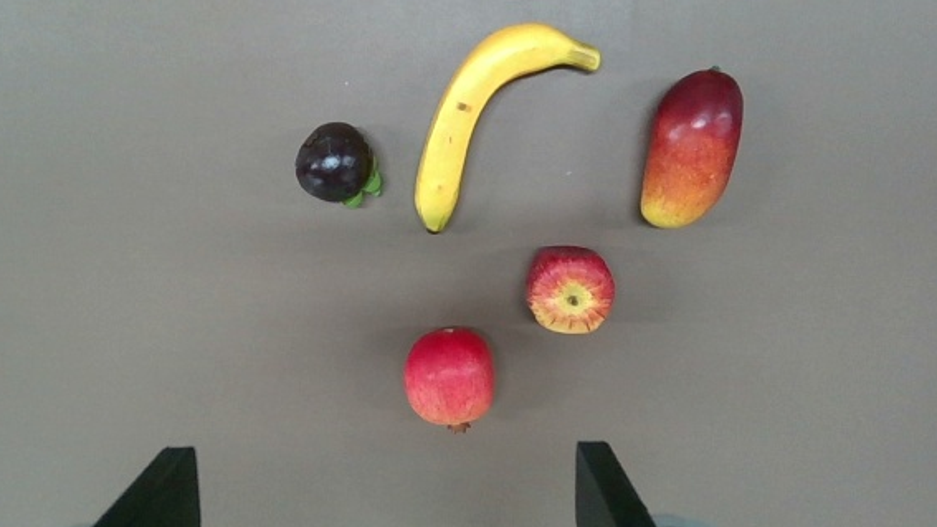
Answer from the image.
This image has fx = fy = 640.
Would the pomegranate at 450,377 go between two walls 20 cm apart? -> yes
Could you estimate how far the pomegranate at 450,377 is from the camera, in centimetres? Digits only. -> 49.9
